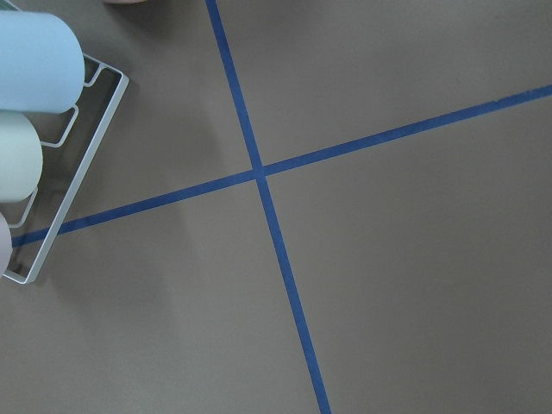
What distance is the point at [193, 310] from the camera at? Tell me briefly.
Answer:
0.392 m, roughly.
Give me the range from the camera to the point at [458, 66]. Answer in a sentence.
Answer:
Its depth is about 0.373 m.
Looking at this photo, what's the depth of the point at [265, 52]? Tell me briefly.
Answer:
Looks like 0.388 m.
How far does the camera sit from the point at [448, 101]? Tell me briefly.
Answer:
0.374 m from the camera.
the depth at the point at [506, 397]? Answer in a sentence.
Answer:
It's about 0.368 m away.
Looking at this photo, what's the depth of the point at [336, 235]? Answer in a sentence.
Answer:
The camera is 0.381 m from the point at [336, 235].
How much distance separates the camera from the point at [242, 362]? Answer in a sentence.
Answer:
Its depth is about 0.388 m.
